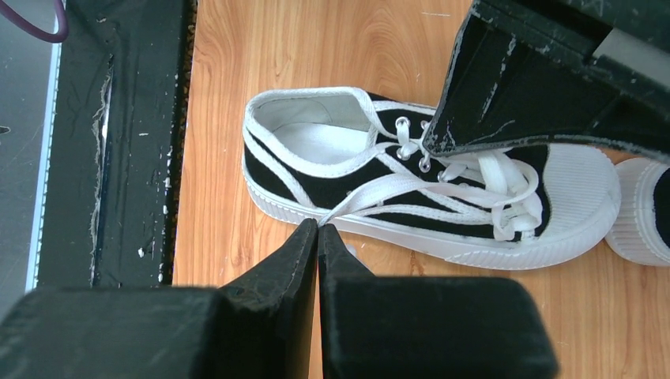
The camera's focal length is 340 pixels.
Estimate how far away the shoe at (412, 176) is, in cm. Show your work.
Actual size ~ 22.4 cm
Edges: (243, 135), (611, 225)
Size in pixels = sqrt((611 - 243)**2 + (225 - 135)**2) = 379 px
Depth = focal length * actual size / size in pixels = 340 * 22.4 / 379 = 20.1 cm
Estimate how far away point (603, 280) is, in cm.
24.7
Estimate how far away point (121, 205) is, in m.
0.30
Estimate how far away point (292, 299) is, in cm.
7.4
